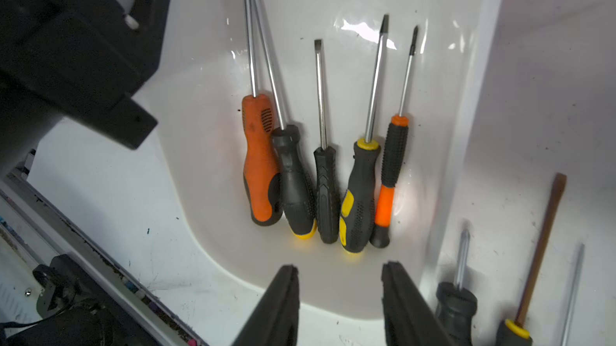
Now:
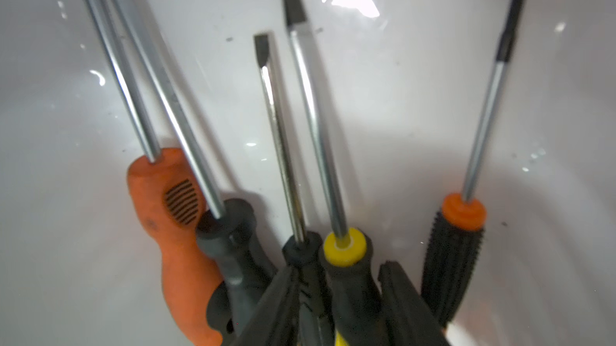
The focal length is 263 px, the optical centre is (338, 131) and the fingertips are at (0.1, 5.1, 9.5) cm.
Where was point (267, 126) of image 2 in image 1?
[312, 84]
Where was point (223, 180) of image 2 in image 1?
[285, 112]
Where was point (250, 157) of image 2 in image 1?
[300, 100]
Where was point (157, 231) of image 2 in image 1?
[253, 132]
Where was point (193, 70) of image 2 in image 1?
[281, 53]
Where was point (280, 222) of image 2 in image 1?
[311, 140]
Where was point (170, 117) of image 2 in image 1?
[268, 75]
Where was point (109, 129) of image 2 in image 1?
[229, 82]
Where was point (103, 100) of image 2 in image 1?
[230, 67]
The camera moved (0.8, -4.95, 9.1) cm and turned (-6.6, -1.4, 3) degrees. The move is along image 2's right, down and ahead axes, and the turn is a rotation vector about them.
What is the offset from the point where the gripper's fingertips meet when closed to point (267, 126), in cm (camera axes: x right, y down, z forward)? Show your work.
Same point in image 1: (312, 84)
Lens distortion: small, but non-square pixels can throw off triangulation
Estimated depth ≈ 8.4 cm
Right of the camera = (x − centre x) × depth / focal length = (267 − 338) × 8.4 / 263 = -2.3 cm
Down from the camera = (y − centre y) × depth / focal length = (126 − 131) × 8.4 / 263 = -0.2 cm
From the fingertips = (right, down, depth) − fingertips = (-2.3, -0.2, 8.4) − (0.1, 5.1, 9.5) = (-2.4, -5.3, -1.1) cm
Between the fingers? no
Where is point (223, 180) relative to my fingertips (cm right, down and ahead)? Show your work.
Same point in image 1: (285, 112)
Lens distortion: small
Corrected for the turn = (285, 112) rotated by (6.6, 1.4, -3) degrees = (289, 84)
Disparity in y = 84 − 180 = -96 px
Pixels from centre = 84 − 131 = -47 px
Depth = (focal length × move down − pixels from centre × move ahead) / disparity = (263 × (-4.95) − (-47) × 9.1) / (-96) = (-1301.85 − (-427.7)) / (-96) = -874.15 / (-96) = 9.1 cm
Right of the camera = (x − centre x) × depth / focal length = (223 − 338) × 9.1 / 263 = -4.0 cm
Down from the camera = (y − centre y) × depth / focal length = (180 − 131) × 9.1 / 263 = 1.7 cm
From the fingertips = (right, down, depth) − fingertips = (-4.0, 1.7, 9.1) − (0.1, 5.1, 9.5) = (-4.1, -3.4, -0.4) cm
Between the fingers? no
